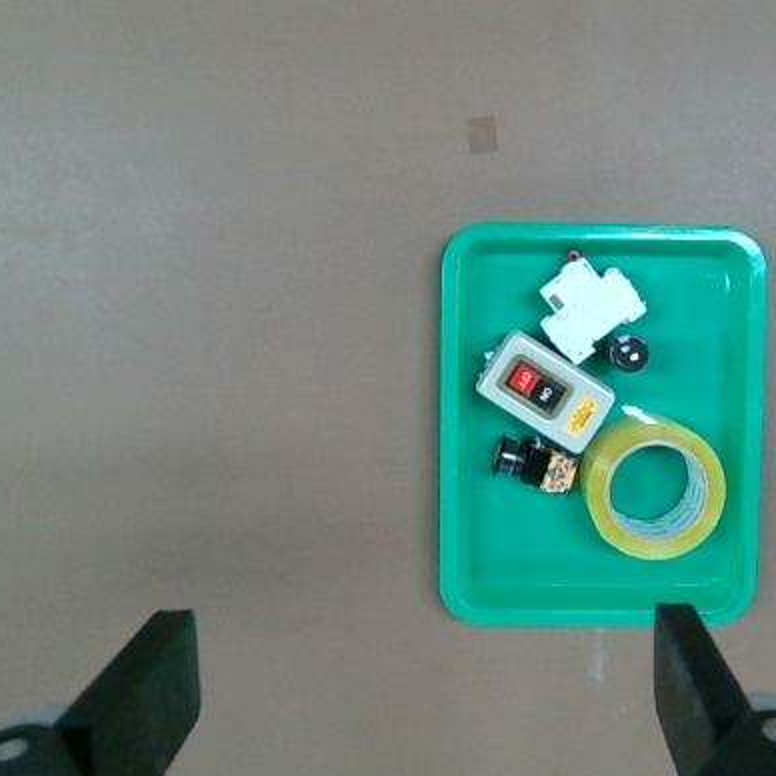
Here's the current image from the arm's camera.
The estimated depth of the green tray from the camera is 0.66 m.
The actual distance between the green tray at pixel 527,561 and the tape at pixel 661,539 is close to 0.12 m.
The camera's distance to the tape comes out to 0.62 m.
In reality, the tape is 0.12 m wide.
